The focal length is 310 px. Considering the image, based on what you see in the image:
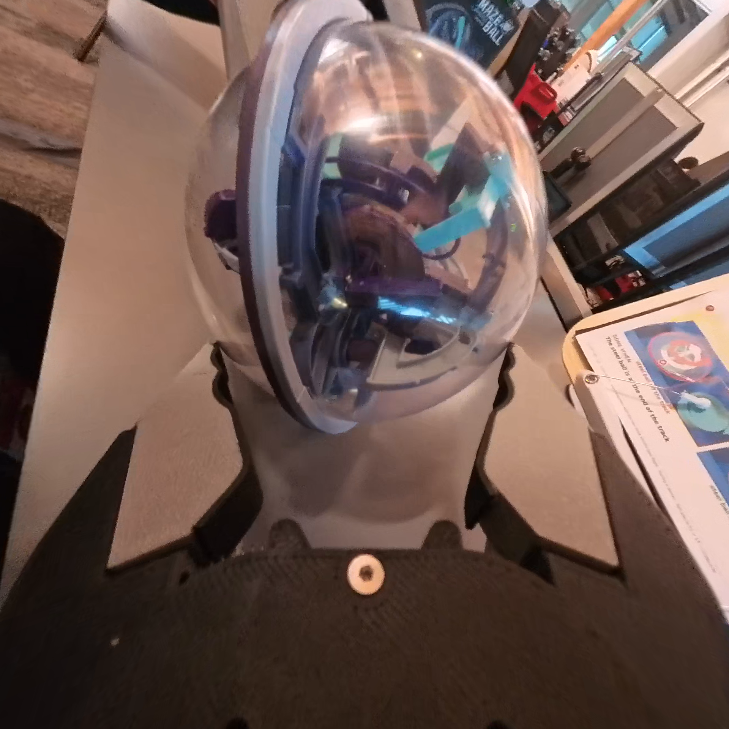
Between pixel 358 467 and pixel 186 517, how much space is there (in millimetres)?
141

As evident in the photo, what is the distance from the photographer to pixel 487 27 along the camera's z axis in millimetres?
402

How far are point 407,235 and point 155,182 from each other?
0.665 ft

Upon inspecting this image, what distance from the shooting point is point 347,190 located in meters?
0.083

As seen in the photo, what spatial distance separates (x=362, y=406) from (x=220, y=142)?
0.294 feet

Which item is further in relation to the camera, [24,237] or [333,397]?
[24,237]

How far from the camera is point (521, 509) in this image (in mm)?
64

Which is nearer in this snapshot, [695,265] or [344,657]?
[344,657]

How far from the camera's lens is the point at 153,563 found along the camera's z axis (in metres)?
0.055

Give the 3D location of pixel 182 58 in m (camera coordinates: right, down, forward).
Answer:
(-0.156, -0.261, 0.261)

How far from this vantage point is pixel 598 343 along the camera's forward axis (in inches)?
13.50

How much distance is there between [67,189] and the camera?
0.895m

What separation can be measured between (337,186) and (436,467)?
202 mm

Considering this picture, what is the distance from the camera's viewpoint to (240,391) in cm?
17.4

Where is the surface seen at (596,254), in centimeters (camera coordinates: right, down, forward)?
(145.4, -69.1, 191.5)

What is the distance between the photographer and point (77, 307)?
0.148 metres

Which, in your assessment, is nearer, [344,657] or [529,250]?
[344,657]

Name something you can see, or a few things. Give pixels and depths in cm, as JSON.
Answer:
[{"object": "maze ball", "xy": [374, 221], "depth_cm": 8.7}]
